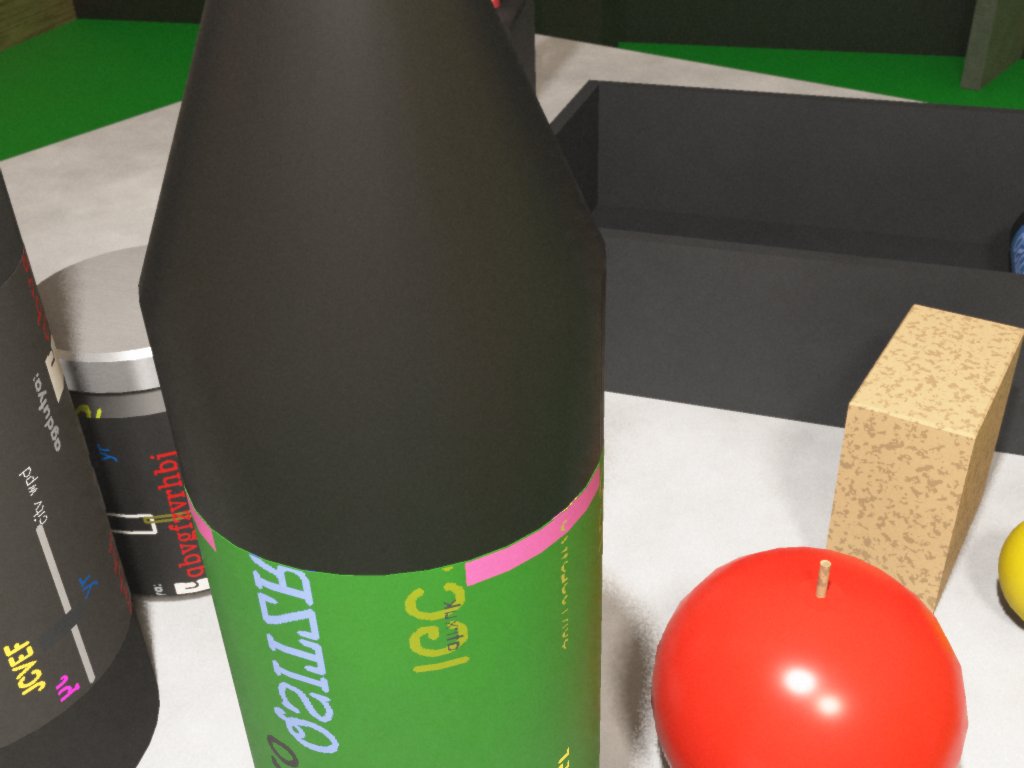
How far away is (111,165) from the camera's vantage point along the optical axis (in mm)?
737

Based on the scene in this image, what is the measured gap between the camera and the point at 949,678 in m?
0.26

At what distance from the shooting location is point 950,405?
13.06 inches

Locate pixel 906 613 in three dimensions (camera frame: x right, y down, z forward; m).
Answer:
(0.097, 0.056, 0.267)

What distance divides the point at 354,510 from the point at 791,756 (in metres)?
0.14

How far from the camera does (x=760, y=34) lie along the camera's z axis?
306.1 centimetres

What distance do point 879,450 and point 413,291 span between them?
233mm

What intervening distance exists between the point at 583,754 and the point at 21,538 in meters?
0.14

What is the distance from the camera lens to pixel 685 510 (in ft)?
1.34

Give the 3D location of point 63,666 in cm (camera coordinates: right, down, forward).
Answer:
(-11.7, 7.4, 28.3)

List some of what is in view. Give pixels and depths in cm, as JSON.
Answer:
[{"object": "box", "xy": [922, 446], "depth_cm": 32.9}]

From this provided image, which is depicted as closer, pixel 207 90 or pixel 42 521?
pixel 207 90

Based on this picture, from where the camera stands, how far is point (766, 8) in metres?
3.02

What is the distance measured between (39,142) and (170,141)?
6.869ft

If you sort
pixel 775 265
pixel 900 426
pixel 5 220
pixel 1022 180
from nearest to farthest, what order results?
1. pixel 5 220
2. pixel 900 426
3. pixel 775 265
4. pixel 1022 180

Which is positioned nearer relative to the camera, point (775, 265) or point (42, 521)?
point (42, 521)

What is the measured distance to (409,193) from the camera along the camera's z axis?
14.4 cm

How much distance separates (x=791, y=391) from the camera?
450 mm
